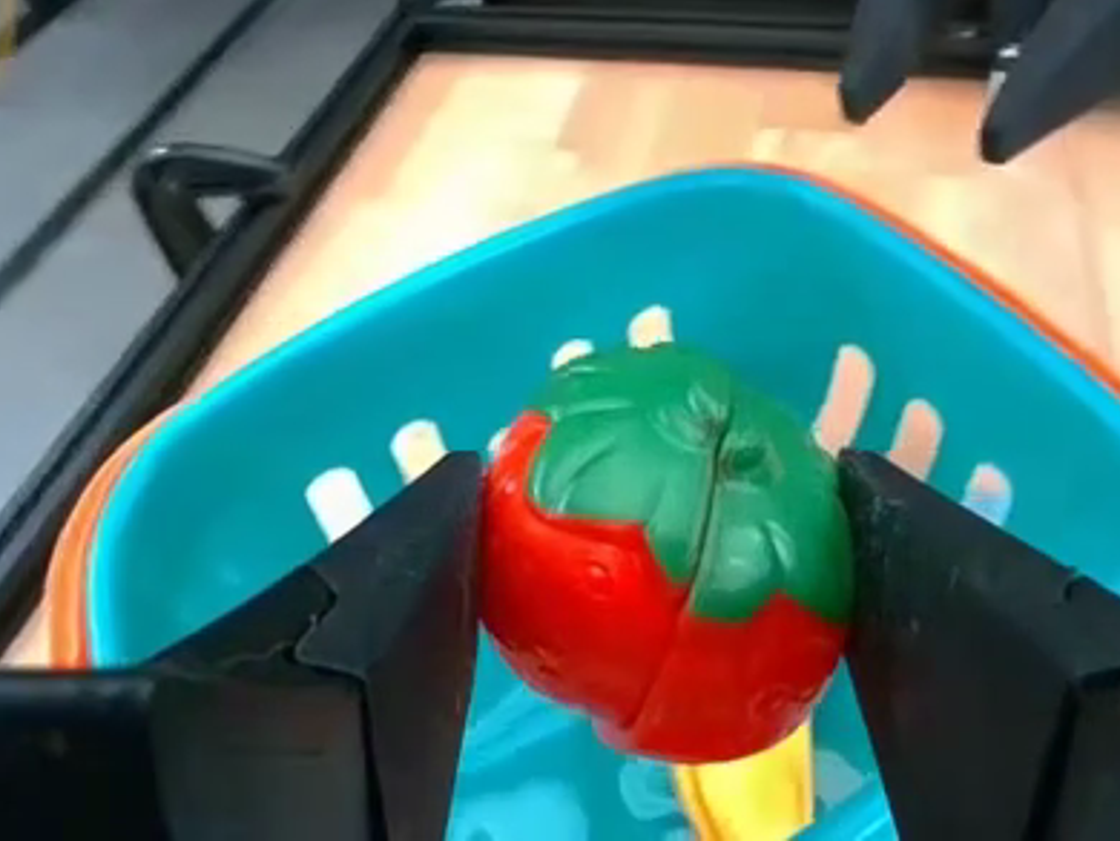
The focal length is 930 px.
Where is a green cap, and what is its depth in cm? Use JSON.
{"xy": [679, 446], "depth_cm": 8.9}
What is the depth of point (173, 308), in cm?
37.4
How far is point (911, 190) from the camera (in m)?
0.401
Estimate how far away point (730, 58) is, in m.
0.479
